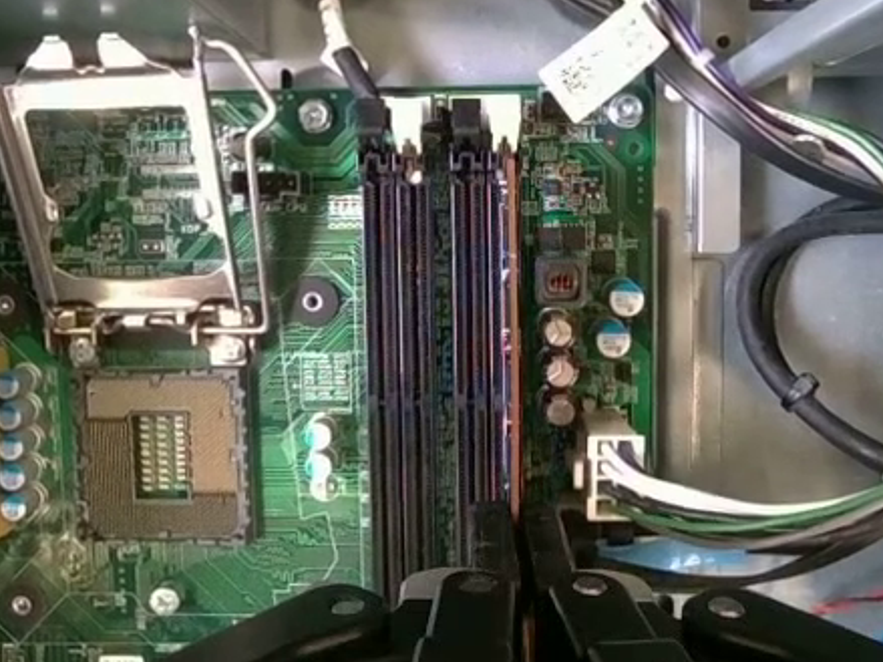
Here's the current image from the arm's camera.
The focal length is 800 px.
the ram camera distance ... 17.8 cm
width of the open processor socket ... 4.0 cm
the capacitors depth from viewpoint ... 17.7 cm
distance between the ram at [511, 335] and the capacitors at [560, 331] ... 1.1 cm
